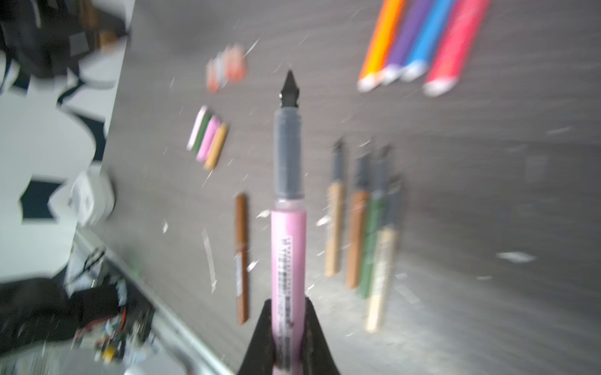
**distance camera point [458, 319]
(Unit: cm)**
I'd say 15.1 centimeters.

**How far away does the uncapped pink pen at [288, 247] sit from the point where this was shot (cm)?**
I'd estimate 7.6 centimeters.

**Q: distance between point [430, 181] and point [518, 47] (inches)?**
They're about 4.1 inches apart.

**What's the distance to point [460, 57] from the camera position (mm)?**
About 157 millimeters from the camera.

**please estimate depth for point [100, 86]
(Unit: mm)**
About 530 millimeters.

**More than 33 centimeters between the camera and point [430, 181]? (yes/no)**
No.

